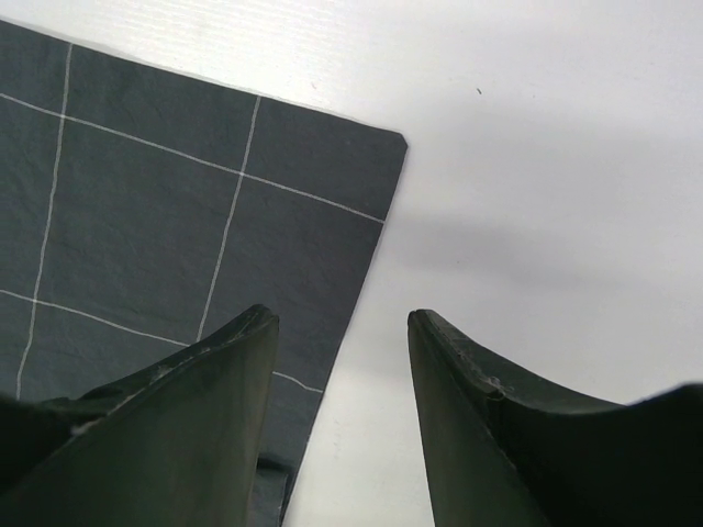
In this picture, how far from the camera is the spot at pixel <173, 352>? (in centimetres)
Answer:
24 centimetres
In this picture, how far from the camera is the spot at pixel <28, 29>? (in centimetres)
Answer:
20 centimetres
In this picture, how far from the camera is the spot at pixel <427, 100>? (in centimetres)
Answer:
20 centimetres
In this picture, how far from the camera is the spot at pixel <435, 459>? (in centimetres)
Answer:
11 centimetres
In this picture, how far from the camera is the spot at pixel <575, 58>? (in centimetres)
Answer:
20 centimetres
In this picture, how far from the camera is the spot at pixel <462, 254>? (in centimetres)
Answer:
22 centimetres
